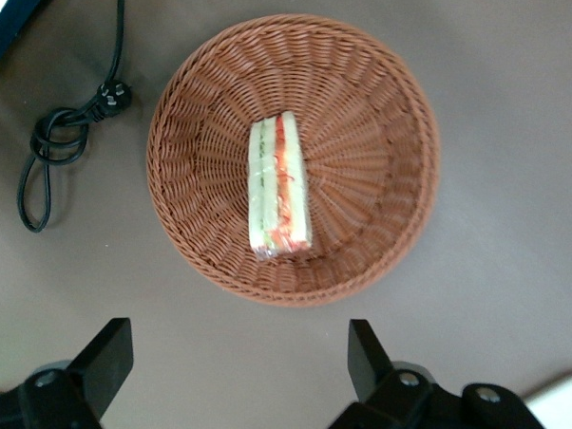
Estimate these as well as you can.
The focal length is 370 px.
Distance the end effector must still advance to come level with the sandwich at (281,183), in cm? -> 18.1 centimeters
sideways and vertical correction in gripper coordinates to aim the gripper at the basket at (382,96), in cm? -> 12.6 centimeters right, 12.7 centimeters up
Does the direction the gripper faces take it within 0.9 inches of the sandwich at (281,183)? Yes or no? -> no
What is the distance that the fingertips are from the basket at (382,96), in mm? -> 292 millimeters
